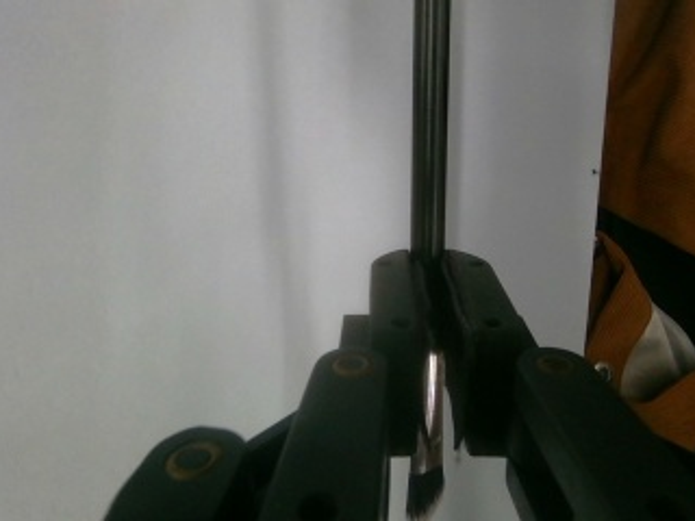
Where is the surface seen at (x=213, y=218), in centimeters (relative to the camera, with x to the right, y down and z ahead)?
(-4.5, -1.4, 16.4)

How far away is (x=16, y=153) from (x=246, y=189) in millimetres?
75

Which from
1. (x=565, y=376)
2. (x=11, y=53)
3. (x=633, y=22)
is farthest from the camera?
(x=633, y=22)

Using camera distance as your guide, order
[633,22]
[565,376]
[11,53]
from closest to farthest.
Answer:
1. [565,376]
2. [11,53]
3. [633,22]

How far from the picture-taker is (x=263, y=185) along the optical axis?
164mm

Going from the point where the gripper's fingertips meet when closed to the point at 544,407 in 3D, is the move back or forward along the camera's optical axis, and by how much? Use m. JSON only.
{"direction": "back", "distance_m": 0.053}

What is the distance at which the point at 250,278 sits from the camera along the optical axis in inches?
6.47

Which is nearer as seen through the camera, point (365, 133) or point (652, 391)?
point (365, 133)

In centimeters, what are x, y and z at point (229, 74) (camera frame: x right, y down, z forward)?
(-4.0, -6.3, 16.4)

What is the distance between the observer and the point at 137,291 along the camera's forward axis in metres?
0.163

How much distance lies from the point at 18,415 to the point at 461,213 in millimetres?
163

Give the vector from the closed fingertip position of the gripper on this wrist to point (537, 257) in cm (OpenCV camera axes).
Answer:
(5.1, -0.9, 5.3)

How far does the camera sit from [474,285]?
0.087 m

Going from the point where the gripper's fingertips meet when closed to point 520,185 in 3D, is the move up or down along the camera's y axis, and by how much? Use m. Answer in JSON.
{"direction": "up", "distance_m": 0.034}

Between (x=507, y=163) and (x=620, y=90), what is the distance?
111 millimetres

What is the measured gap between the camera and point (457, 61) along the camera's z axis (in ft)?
0.541

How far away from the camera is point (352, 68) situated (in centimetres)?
16.5

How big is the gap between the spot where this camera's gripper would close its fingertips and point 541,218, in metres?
0.078

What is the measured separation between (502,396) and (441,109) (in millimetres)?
50

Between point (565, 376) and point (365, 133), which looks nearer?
point (565, 376)

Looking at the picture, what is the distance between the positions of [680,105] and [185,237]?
22.4 cm

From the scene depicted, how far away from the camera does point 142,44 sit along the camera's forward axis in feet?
0.535

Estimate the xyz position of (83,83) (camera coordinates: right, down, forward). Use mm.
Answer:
(-87, -59, 163)

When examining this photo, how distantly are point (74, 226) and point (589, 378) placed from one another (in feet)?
0.528

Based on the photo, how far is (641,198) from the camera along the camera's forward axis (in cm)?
21.7

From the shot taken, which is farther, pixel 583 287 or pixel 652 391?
pixel 652 391

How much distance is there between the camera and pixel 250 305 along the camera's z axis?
164mm
